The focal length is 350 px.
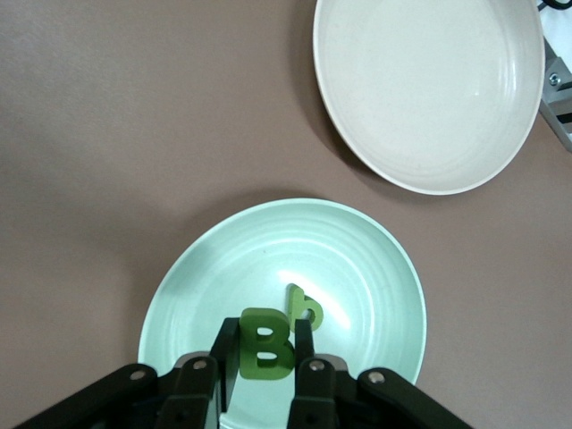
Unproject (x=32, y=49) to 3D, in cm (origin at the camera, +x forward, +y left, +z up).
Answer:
(19.4, 14.5, 9.5)

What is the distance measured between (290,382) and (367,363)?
0.199 feet

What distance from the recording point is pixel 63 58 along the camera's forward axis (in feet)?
0.652

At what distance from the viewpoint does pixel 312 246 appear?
0.244 m

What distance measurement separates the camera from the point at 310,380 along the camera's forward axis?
11.1 centimetres

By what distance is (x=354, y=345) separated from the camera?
0.260m

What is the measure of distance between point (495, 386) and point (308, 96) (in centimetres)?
31.1

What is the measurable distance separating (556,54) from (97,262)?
40.3cm

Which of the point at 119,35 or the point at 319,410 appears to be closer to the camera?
the point at 319,410

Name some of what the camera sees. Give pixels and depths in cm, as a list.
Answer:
- plate [375, 259]: 25.1 cm

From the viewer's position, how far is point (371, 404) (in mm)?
104

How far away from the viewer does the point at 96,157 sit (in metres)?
0.208

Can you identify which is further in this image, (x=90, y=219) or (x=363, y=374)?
(x=90, y=219)

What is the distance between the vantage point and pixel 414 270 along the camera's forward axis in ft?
0.811

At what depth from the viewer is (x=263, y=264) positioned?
0.774ft

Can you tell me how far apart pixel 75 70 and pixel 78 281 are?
126 mm

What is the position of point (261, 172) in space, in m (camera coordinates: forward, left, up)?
(0.238, 0.019, 0.032)

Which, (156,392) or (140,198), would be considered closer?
(156,392)
